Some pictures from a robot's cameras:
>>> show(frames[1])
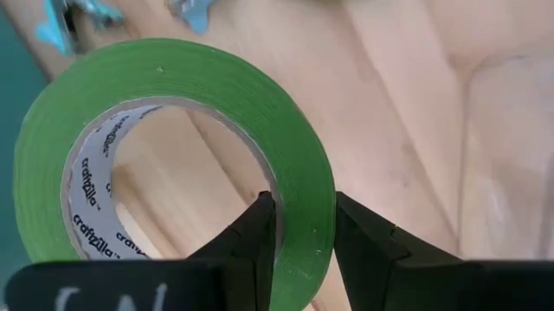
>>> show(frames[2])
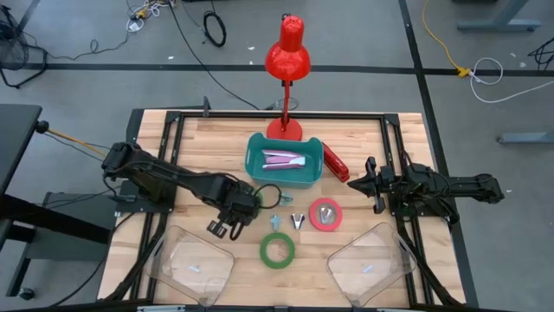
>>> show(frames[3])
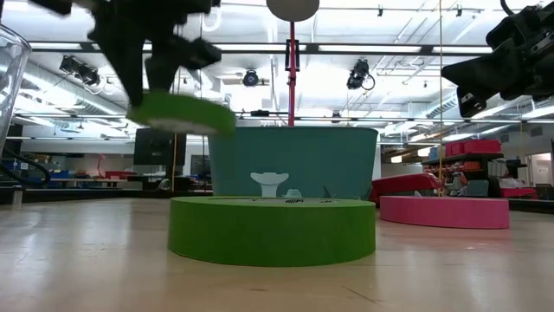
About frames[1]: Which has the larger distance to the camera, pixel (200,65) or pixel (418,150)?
pixel (418,150)
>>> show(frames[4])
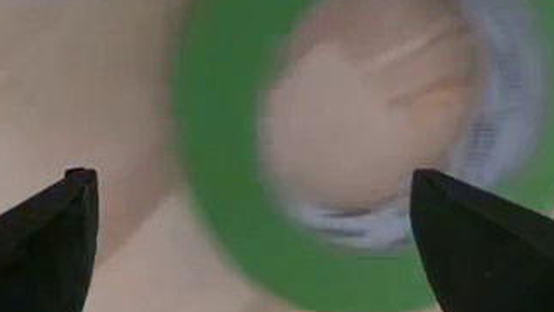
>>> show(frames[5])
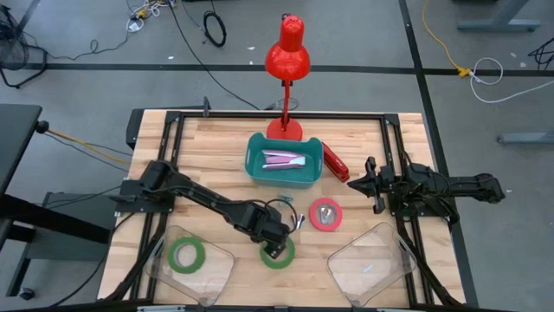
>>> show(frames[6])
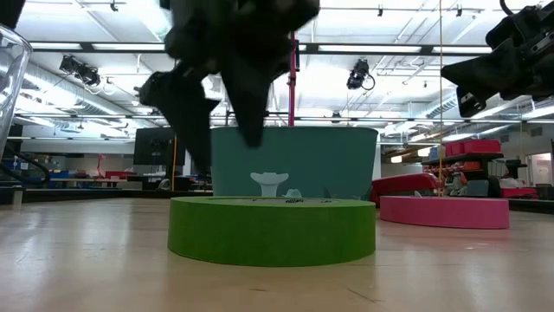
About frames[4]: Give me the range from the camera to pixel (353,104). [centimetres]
17.1
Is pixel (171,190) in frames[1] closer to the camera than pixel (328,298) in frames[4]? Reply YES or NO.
NO
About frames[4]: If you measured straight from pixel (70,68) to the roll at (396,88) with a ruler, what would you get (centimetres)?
9.6
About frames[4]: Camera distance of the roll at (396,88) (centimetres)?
17.3
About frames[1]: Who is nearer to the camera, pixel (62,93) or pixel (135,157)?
pixel (62,93)
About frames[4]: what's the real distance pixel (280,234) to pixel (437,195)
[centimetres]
5.8
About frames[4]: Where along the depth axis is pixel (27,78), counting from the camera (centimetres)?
13.8
